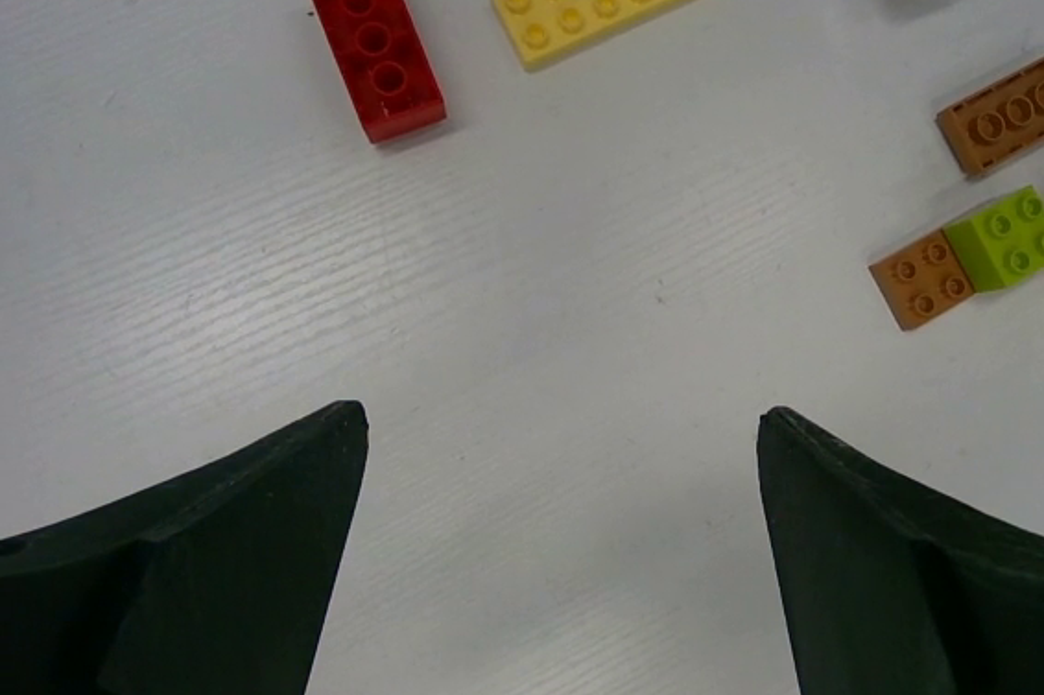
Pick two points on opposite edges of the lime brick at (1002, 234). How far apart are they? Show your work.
Physical size ~ 3.2 cm
Opposite edges: (988, 206), (1024, 278)
Apparent size = sqrt((1024 - 988)**2 + (278 - 206)**2) = 80 px
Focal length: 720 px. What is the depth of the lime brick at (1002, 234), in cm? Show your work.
Distance from the camera = focal length * physical size / apparent size = 720 * 3.2 / 80 = 28.8 cm
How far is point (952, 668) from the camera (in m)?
0.070
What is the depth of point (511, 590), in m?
0.279
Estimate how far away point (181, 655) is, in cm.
8.3
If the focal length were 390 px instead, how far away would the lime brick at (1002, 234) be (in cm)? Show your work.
Distance from the camera = focal length * physical size / apparent size = 390 * 3.2 / 80 = 15.6 cm
